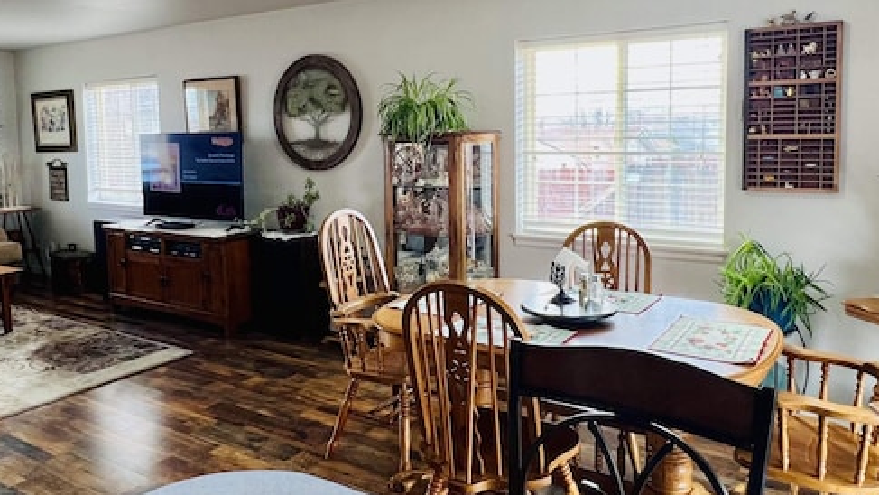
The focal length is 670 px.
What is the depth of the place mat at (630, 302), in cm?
279.3
